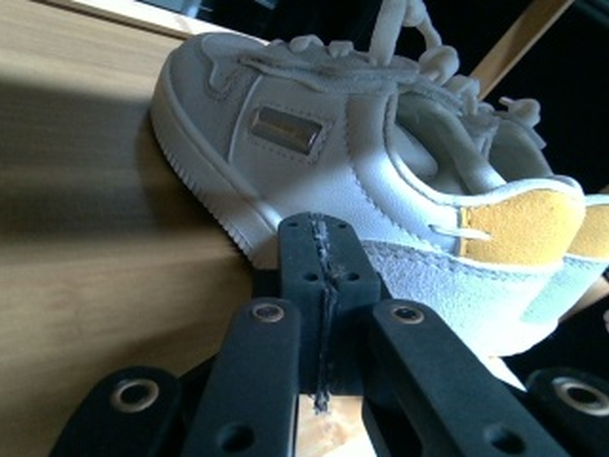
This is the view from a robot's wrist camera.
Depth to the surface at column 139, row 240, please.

I'd estimate 0.121 m.

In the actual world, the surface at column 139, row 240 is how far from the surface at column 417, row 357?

About 0.089 m.

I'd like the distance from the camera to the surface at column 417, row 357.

0.062 m or so.

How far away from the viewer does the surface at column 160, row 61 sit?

Approximately 0.195 m.

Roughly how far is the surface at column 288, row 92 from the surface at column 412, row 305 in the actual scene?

approx 0.085 m

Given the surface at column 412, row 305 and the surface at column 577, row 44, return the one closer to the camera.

Pretty sure it's the surface at column 412, row 305.

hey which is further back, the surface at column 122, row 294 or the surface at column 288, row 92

The surface at column 288, row 92 is deeper.

